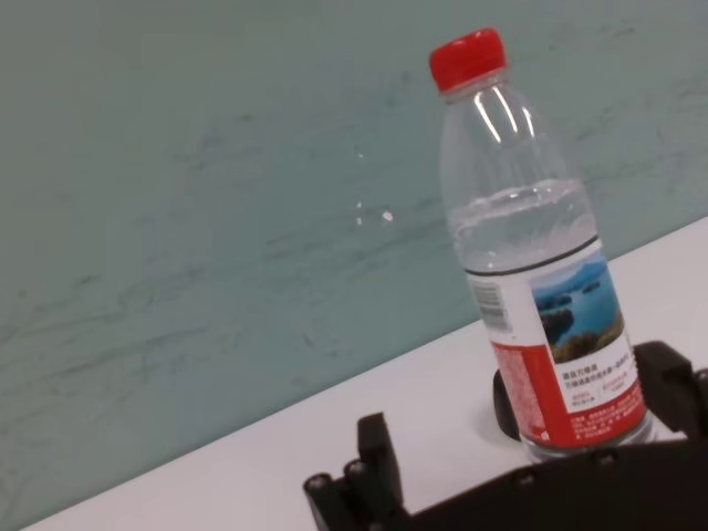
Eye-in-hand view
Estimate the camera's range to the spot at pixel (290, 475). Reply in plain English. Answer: 461 millimeters.
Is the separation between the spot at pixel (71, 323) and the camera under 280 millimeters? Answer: No
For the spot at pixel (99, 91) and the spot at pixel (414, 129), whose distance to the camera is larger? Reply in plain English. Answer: The spot at pixel (414, 129) lies farther out.
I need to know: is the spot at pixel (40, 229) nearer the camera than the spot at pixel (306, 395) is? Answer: Yes
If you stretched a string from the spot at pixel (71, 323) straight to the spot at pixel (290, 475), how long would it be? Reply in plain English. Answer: They're about 211 millimeters apart.
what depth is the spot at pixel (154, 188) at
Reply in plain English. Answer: Looks like 526 millimeters.
